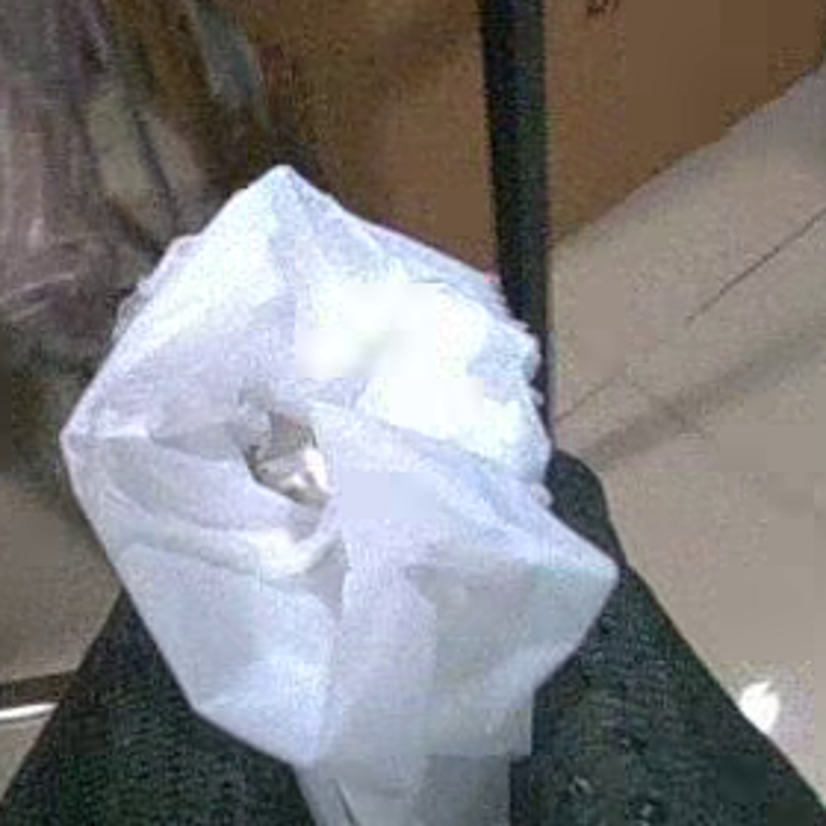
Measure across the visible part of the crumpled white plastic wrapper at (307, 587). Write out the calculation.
True span: about 2.6 cm
Edge pixels: (181, 685), (538, 408)
Span in the image = sqrt((538 - 181)^2 + (685 - 408)^2) = 452 px
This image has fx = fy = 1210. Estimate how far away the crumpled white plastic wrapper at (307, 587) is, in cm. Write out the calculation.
Depth = focal length * true span / span in the image = 1210 * 2.6 / 452 = 7.0 cm
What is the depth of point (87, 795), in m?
0.063
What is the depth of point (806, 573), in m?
0.770
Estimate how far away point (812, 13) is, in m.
0.890
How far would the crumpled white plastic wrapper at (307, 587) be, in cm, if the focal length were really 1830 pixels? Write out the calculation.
Depth = focal length * true span / span in the image = 1830 * 2.6 / 452 = 10.5 cm
